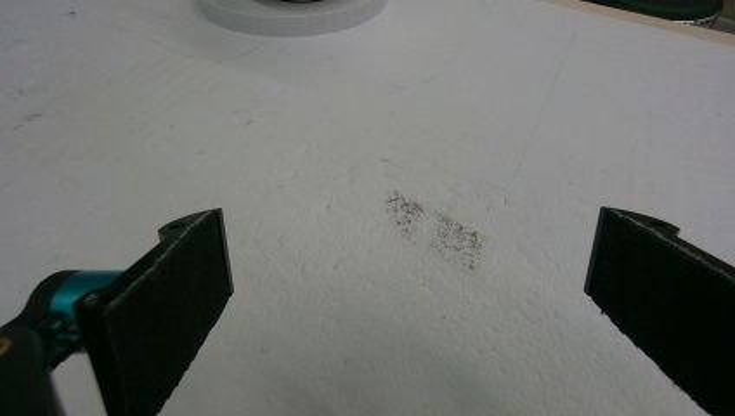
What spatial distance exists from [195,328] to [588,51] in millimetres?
325

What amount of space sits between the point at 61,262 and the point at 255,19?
21.2 cm

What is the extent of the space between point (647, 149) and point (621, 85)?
0.068 metres

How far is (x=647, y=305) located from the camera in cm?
7.7

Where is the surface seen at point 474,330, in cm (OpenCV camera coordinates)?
(4.1, 4.7, 14.3)

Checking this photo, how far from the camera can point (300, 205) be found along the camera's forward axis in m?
0.180

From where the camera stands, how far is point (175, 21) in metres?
0.302

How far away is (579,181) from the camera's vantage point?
0.195 meters

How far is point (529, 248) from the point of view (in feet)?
0.548

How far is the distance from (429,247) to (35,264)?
16.6 centimetres

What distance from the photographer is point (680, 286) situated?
0.228ft

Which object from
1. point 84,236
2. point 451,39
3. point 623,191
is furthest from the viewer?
point 451,39

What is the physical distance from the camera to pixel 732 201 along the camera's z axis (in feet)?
0.616

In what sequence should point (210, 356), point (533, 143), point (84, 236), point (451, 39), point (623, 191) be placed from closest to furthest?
point (210, 356), point (84, 236), point (623, 191), point (533, 143), point (451, 39)

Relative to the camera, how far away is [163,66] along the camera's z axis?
0.257 meters

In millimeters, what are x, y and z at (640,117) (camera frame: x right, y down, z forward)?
(170, -56, 232)

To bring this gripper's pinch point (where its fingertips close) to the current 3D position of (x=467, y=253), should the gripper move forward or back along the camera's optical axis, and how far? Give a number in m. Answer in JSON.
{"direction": "forward", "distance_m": 0.052}

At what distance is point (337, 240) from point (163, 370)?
0.104 meters

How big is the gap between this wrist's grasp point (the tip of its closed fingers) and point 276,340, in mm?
65

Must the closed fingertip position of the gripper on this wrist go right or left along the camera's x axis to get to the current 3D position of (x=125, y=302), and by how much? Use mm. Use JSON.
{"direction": "left", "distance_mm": 47}

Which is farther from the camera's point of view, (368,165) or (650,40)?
(650,40)

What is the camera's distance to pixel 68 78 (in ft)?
0.806

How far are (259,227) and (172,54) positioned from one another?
177 millimetres

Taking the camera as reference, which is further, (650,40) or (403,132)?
(650,40)

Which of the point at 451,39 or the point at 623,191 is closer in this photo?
the point at 623,191

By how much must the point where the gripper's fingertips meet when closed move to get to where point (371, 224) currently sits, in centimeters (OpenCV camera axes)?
(-0.7, 0.1, 6.2)

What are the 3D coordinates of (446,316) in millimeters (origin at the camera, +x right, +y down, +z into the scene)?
(31, 42, 146)
